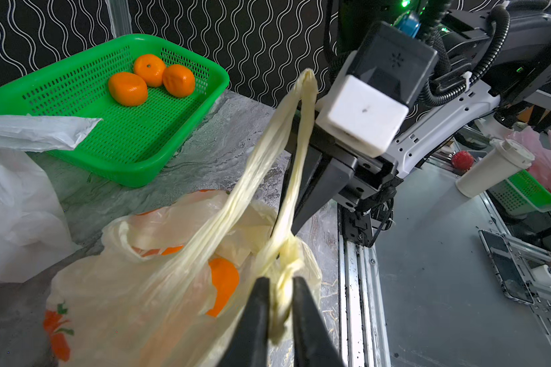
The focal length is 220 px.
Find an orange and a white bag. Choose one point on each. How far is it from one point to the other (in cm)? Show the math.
Orange: at (149, 66), depth ≈ 55.1 cm
White bag: at (18, 229), depth ≈ 25.8 cm
Gap in the image plane ≈ 29.5 cm
Depth gap = 55.1 - 25.8 = 29.3 cm
Total distance = sqrt(gap in the image plane^2 + depth gap^2) = sqrt(29.5^2 + 29.3^2) = 41.6 cm
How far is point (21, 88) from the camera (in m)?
0.365
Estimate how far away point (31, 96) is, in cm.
38.1
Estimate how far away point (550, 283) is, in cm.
59.0
